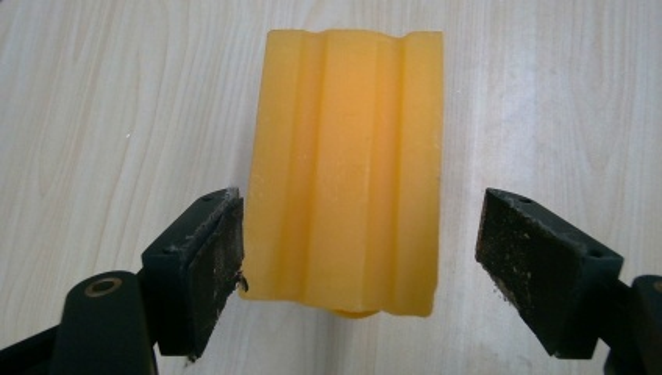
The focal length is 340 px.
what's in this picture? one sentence a yellow-orange ridged object sits on a pale wood-grain surface, with two dark gripper fingers on either side of its lower end.
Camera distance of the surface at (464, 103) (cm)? 21.2
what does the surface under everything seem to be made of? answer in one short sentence it looks like light wood or a wood-grain laminate.
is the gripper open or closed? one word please open
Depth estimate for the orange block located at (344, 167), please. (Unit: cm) 12.3
